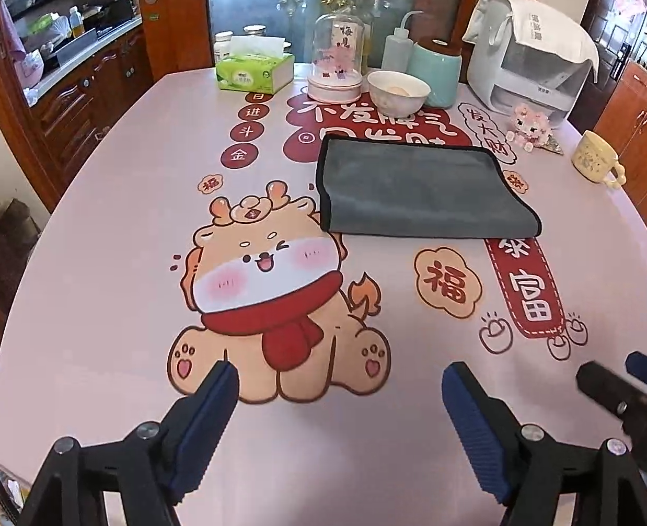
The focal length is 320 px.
What's the range from the camera to the green tissue box at pixel x=255, y=72?

Approx. 20.7 inches

Camera distance of the white bowl at pixel x=399, y=93?

Approx. 20.0 inches

How far away from the viewer does the spot at pixel x=308, y=247 sit?

Approx. 13.8 inches

In three-dimensional space, how far apart are the small pink toy at pixel x=529, y=123 and the cartoon dragon at pixel x=276, y=294?

Approx. 22.0 inches

Is distance camera to the spot at pixel x=473, y=231 smaller than 10 inches? Yes or no?

No

Estimate the distance from the camera to the yellow mug at pixel x=594, y=164.

Approx. 18.3 inches

Which is nearest the camera out of the cartoon dragon at pixel x=276, y=294 and the folded grey black-edged towel at pixel x=416, y=186?

The cartoon dragon

Say which is nearer to the lens: the spot at pixel x=480, y=262 or the small pink toy at pixel x=529, y=123.

The spot at pixel x=480, y=262

